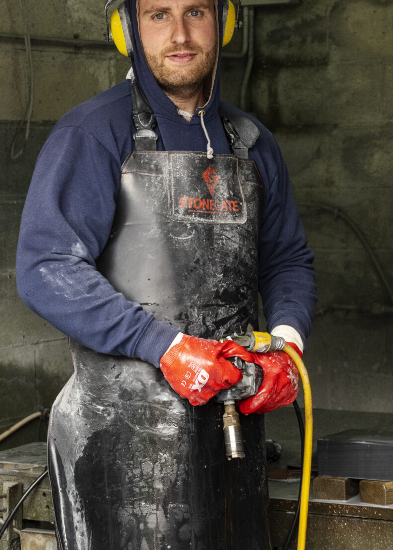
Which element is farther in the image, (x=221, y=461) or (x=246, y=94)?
(x=246, y=94)

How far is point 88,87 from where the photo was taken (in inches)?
172

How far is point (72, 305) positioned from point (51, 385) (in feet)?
6.84

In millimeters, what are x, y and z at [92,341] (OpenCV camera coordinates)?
(-163, 105, 2182)

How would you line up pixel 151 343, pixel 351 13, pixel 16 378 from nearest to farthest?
1. pixel 151 343
2. pixel 16 378
3. pixel 351 13

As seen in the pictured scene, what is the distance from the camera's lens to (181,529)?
2224 millimetres

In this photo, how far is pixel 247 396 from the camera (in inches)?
87.5

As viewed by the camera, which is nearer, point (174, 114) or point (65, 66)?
point (174, 114)

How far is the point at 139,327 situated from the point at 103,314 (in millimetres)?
59

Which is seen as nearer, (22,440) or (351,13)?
(22,440)

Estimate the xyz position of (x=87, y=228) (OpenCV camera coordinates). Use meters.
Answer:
(-0.17, -0.07, 2.21)

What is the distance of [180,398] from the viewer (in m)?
2.23

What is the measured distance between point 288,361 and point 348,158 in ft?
8.81

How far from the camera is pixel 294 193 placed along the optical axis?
16.7 ft

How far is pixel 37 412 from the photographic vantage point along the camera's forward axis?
4.12 m

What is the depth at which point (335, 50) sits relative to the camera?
490 cm

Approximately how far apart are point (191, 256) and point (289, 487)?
56cm

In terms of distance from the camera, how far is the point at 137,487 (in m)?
2.23

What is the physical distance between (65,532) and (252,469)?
0.33m

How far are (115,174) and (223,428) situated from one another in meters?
0.45

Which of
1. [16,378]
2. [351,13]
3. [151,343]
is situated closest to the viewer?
[151,343]

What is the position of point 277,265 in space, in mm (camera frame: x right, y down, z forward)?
(149, -17, 2534)

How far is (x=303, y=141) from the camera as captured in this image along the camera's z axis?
16.3ft
